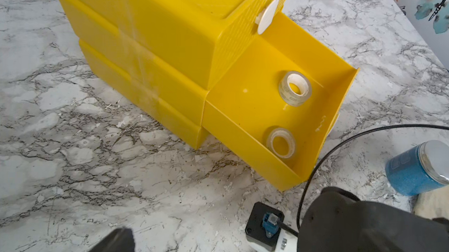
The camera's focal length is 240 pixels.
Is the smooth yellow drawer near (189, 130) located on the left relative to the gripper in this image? yep
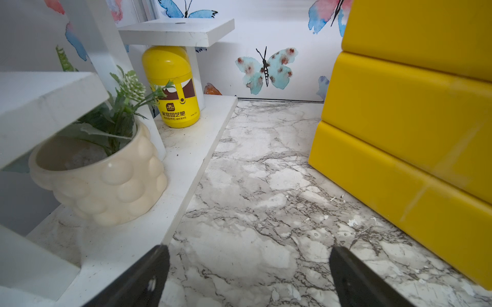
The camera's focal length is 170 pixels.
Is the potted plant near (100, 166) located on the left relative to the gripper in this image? yep
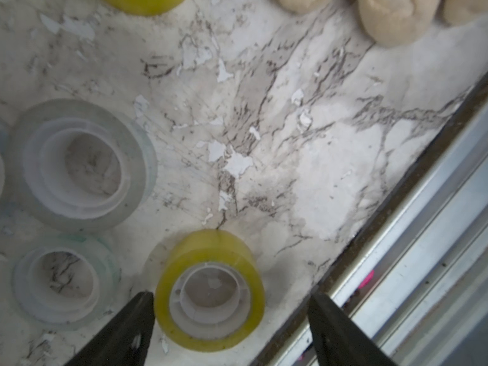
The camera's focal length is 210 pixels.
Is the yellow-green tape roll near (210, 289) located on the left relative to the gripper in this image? yep
